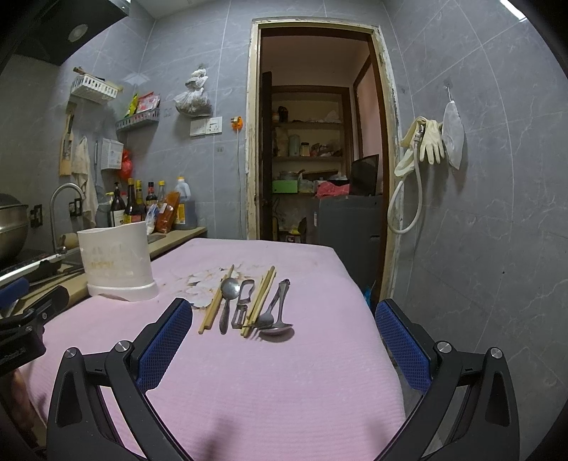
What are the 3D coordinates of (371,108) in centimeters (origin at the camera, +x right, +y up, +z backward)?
(74.6, 106.8, -148.5)

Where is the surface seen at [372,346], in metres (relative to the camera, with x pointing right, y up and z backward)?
(0.104, -0.126, -0.212)

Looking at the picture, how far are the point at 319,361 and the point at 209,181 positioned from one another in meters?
0.97

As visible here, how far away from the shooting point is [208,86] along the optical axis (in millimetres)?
893

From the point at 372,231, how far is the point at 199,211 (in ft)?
3.56

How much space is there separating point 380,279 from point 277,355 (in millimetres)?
1097

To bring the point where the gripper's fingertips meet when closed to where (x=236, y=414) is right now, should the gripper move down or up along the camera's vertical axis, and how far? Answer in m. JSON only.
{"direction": "down", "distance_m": 0.108}

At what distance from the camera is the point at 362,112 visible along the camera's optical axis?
5.729 ft

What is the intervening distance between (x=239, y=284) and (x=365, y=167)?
4.705ft

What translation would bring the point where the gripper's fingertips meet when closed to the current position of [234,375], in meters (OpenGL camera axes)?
(-0.047, -0.099, -0.048)

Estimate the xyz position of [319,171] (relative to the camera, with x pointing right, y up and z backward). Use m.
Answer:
(0.394, 0.681, -2.193)

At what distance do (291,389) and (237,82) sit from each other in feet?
3.92

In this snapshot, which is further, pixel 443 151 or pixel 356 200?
pixel 356 200

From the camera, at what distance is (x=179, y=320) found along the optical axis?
93 mm

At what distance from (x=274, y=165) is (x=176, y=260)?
189.0cm

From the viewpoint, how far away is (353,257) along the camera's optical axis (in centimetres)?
142.1

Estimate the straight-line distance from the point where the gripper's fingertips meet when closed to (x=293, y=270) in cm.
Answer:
33.5

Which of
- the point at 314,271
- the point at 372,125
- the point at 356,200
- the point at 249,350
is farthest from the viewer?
the point at 372,125

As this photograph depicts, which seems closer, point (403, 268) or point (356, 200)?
point (403, 268)

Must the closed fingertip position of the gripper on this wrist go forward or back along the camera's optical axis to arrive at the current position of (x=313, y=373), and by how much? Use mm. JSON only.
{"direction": "forward", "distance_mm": 52}

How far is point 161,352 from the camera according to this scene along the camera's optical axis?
71 mm

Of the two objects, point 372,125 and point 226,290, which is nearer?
point 226,290

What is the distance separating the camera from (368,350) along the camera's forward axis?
0.20 meters

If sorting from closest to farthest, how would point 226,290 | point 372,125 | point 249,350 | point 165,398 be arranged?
point 165,398
point 249,350
point 226,290
point 372,125

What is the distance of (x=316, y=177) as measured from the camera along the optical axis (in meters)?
2.18

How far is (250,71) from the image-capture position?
2.886 ft

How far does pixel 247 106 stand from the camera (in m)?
0.92
